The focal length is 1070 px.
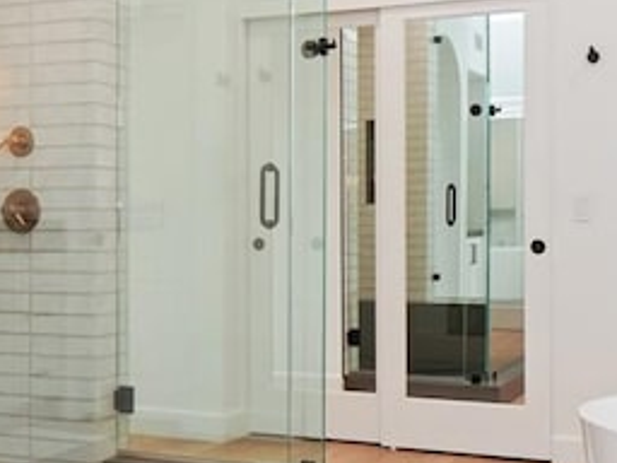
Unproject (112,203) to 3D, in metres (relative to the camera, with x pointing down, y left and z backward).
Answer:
(-0.08, 0.54, -2.96)

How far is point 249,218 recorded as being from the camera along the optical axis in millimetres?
3400

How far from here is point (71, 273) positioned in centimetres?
295

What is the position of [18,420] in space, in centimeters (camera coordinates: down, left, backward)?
(43, 66, -243)

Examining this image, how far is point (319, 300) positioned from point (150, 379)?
82cm

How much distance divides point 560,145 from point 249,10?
5.34ft

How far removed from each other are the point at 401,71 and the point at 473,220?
74 centimetres

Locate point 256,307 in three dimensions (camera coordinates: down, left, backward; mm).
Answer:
(242, 165, -3397)

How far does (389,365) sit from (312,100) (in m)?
1.53

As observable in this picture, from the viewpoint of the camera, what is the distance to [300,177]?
3.62 metres

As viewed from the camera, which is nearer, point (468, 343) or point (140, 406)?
point (140, 406)

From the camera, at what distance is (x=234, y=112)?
3.36 meters

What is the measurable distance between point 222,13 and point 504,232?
180 cm

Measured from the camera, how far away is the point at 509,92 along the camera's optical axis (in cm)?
457

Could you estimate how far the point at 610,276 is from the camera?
4.34m

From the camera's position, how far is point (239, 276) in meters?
3.35

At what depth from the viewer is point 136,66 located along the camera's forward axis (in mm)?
3090

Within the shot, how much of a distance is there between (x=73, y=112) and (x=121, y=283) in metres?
0.51

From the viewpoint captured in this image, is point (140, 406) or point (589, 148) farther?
point (589, 148)

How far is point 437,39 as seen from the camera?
471 centimetres

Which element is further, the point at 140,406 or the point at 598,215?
the point at 598,215
